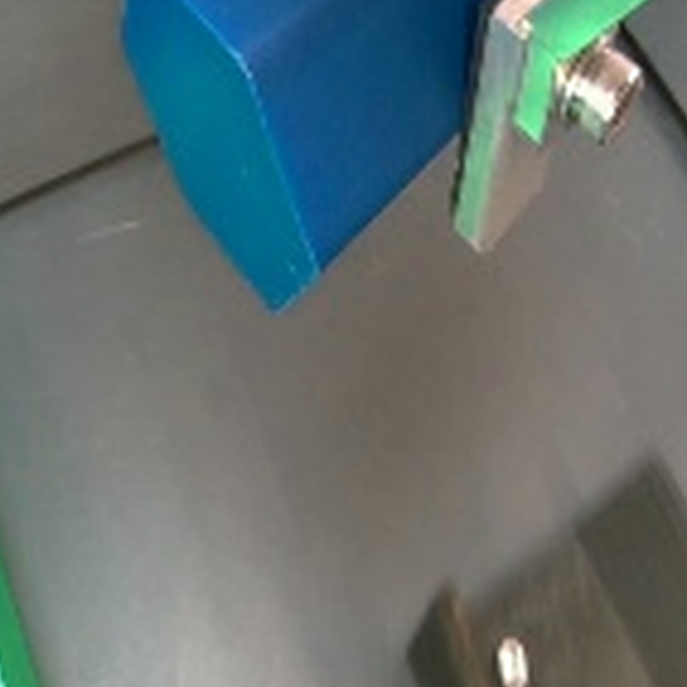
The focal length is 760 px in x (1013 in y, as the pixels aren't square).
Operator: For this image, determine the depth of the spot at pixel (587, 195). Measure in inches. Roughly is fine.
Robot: 15 in
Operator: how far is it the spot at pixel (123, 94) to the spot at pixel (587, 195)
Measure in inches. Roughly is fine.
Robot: 9 in
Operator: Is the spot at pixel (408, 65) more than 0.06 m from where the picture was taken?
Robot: Yep
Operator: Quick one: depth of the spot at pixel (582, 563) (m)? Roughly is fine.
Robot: 0.30 m
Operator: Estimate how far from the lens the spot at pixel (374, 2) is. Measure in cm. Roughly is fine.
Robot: 11 cm
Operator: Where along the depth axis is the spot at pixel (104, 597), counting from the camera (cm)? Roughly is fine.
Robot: 30 cm
